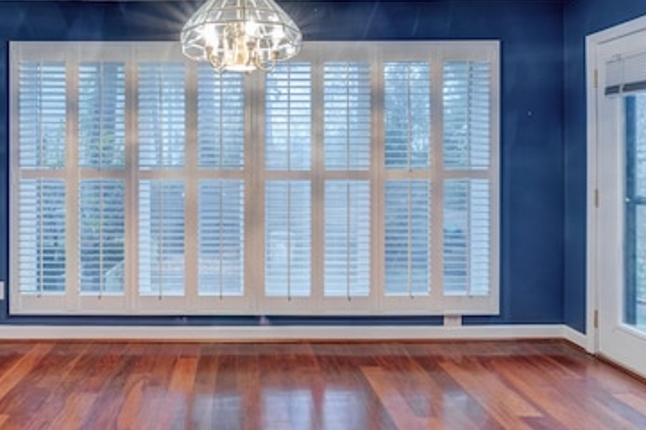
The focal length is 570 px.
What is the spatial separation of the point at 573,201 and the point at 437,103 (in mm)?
1151

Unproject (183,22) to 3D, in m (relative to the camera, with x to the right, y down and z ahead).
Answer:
(-0.99, -1.37, 3.89)

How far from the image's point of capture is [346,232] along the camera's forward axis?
13.4ft

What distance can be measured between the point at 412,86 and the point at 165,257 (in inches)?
82.4

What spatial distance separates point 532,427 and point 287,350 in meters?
1.56

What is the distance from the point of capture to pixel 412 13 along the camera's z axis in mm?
4101

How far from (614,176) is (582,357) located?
1179mm

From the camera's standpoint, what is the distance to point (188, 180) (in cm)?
392

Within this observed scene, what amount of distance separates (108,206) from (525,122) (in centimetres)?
300

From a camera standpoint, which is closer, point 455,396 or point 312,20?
point 455,396

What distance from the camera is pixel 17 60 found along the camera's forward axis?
3714 millimetres

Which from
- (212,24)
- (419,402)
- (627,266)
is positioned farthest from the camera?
(627,266)

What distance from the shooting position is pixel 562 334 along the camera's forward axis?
4.43 meters

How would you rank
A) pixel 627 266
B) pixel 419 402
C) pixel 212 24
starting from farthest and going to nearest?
pixel 627 266 > pixel 419 402 > pixel 212 24

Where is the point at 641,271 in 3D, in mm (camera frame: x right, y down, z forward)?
(1838, 315, 3729)

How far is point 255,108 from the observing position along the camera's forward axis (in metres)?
3.94

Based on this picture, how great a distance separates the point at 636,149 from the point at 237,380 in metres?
2.72

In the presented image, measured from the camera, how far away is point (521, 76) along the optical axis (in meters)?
4.25

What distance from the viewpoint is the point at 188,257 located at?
12.9ft

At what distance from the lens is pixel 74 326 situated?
3.90 m

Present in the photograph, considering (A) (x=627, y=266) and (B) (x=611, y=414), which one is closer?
(B) (x=611, y=414)

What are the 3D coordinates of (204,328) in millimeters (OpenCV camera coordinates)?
(-845, 796, 4035)

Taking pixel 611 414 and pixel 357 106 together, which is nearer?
pixel 611 414
